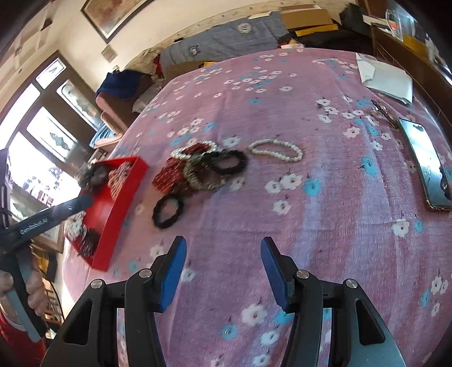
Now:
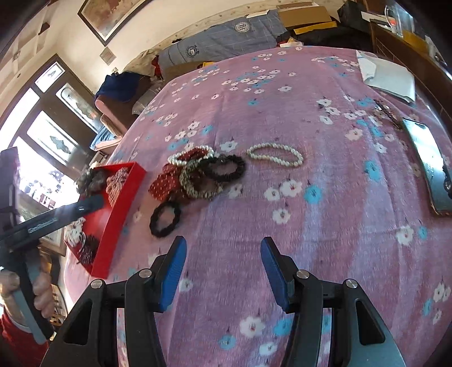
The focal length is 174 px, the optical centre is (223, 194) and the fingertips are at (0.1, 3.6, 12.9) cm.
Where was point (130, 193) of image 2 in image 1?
[132, 188]
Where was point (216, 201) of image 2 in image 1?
[219, 193]
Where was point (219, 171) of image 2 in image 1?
[221, 165]
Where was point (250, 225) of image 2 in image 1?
[252, 215]
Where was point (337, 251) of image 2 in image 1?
[336, 241]
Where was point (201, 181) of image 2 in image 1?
[204, 174]
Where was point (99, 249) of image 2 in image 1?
[99, 243]
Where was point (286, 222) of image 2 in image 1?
[287, 213]
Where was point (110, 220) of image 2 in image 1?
[111, 213]
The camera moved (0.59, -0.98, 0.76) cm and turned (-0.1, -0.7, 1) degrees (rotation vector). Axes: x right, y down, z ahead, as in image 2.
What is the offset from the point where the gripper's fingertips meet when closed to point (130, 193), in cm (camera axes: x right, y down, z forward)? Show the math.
Match in image 1: (132, 188)
Lens distortion: too large to triangulate
Estimated depth ~ 29.5 cm
Right of the camera ~ -17.4 cm
Down from the camera ~ -0.2 cm
From the fingertips = (right, down, depth) - fingertips = (-17.4, -0.2, 29.5) - (0.1, 3.6, 12.9) = (-17.5, -3.8, 16.6) cm
Would closing now pinch that exact spot? no
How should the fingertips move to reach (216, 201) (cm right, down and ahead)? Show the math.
Match in image 1: (219, 193)
Lens distortion: small
Corrected for the turn = (219, 193) rotated by (0.1, 0.7, -1) degrees = (221, 193)
Shift in y = 193 - 201 = -8 px, too small to triangulate
Estimated depth ~ 22.1 cm
Right of the camera = (x - centre x) * depth / focal length = (216 - 223) * 22.1 / 174 = -0.9 cm
Down from the camera = (y - centre y) * depth / focal length = (201 - 194) * 22.1 / 174 = 0.9 cm
From the fingertips = (right, down, depth) - fingertips = (-0.9, 0.9, 22.1) - (0.1, 3.6, 12.9) = (-1.0, -2.7, 9.2) cm
Would closing now pinch that exact spot? no
